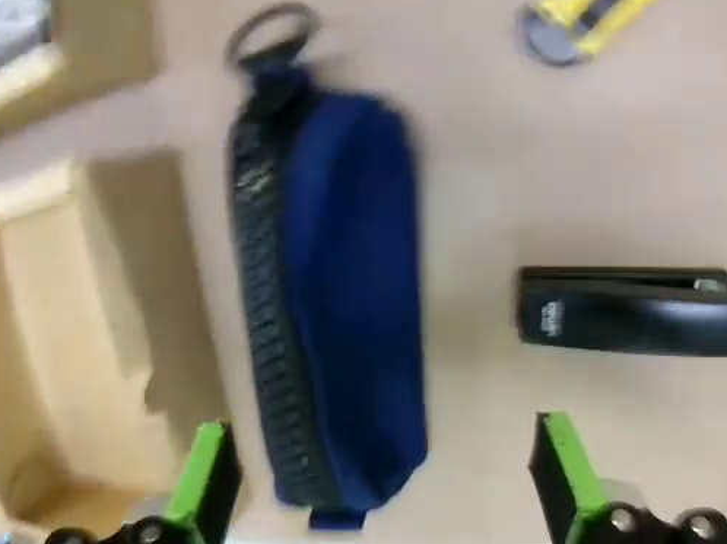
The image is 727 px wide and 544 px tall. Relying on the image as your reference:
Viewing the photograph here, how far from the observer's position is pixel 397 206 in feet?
0.81

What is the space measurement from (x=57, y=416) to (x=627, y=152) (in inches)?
17.31

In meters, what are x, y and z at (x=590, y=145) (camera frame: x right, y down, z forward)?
(0.113, -0.064, 0.243)

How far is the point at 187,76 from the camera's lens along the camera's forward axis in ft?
0.93

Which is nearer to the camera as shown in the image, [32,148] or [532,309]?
[532,309]

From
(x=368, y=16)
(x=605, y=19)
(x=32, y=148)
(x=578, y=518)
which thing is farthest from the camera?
(x=32, y=148)

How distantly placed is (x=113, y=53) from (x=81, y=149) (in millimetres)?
88

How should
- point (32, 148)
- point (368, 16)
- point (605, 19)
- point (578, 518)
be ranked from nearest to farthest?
point (578, 518), point (605, 19), point (368, 16), point (32, 148)

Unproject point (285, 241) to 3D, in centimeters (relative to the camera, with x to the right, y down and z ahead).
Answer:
(-3.0, -1.2, 20.0)

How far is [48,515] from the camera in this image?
12.59 inches

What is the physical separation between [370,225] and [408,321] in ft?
0.20

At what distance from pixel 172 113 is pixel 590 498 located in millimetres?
289

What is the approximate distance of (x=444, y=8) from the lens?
0.800 ft

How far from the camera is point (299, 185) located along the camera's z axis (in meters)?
0.20

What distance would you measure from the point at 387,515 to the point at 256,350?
0.17 m

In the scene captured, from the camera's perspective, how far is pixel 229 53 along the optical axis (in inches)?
10.47

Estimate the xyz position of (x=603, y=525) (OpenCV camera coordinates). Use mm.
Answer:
(46, 47, 85)

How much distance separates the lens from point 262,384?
8.66 inches

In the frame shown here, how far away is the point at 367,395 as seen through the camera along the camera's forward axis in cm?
24.9

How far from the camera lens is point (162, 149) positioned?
297mm

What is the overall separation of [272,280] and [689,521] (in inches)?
6.43

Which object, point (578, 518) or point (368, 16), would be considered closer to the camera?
point (578, 518)
